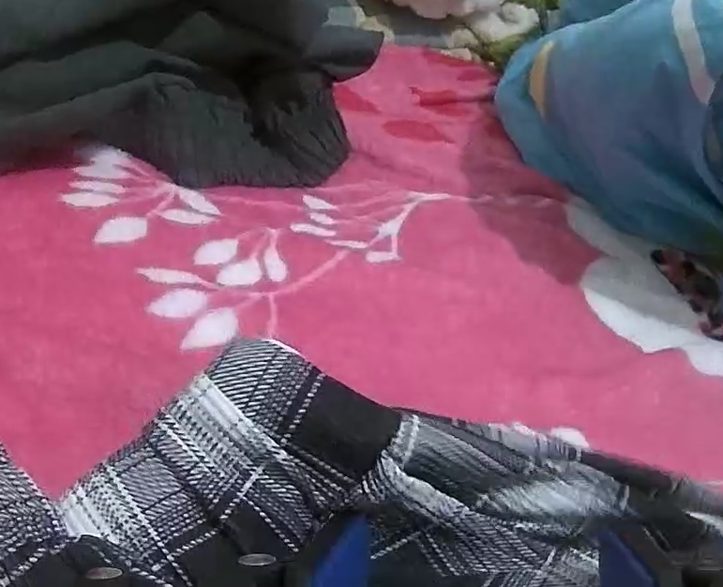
Input: The dark grey garment at (106,70) — depth? I need it in inches. Format: JSON
Output: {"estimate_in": 10.5}
Input: Tell me the distance from the camera to the pink floral bedsheet at (387,333). I need it in inches. Format: JSON
Output: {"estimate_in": 9.6}
Input: For my depth test, please say which of the spot at (444,449) and the spot at (639,47) is the farther object. Format: JSON
Output: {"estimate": "spot at (639,47)"}
Input: How far does the camera sit from the spot at (652,417)? I need it in inches. Format: JSON
Output: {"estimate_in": 9.9}
Input: Camera-to-spot at (379,475) range? I need it in inches. Format: JSON
Output: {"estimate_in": 5.8}
Input: Order the spot at (419,383) and the spot at (4,474) by distance to the camera: which is closest? Format: JSON
Output: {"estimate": "spot at (4,474)"}
Input: How far away does the spot at (114,308) sit from the point where this was shot? I need it in inches. Format: JSON
Output: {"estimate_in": 8.3}
